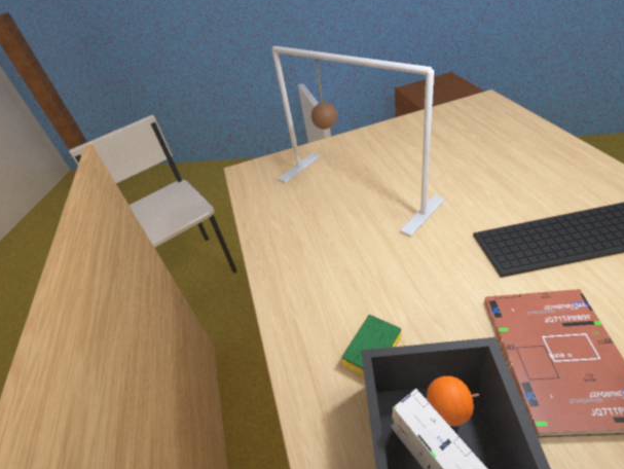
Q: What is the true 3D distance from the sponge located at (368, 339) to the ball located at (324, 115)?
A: ~55.1 cm
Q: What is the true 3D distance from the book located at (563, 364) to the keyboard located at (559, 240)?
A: ~29.9 cm
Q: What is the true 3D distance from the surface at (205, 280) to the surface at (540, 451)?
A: ~197.1 cm
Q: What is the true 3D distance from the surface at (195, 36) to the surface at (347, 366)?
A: ~253.5 cm
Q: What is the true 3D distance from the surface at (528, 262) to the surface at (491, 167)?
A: ~36.9 cm
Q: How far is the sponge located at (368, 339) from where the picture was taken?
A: ~71.7 cm
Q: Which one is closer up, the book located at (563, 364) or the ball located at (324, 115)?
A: The book
